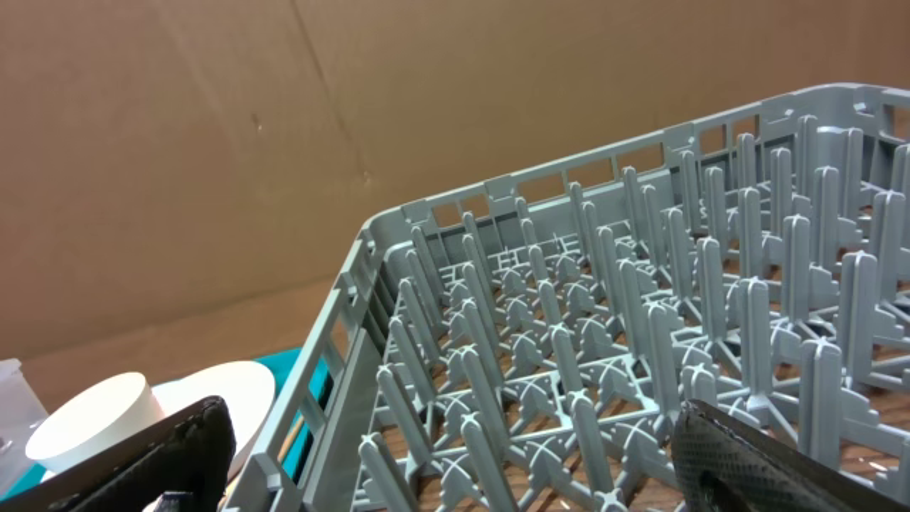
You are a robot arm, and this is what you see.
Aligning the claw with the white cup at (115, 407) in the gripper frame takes 24 cm to the left and 16 cm down.
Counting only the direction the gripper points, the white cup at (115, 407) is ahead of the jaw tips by 18 cm.
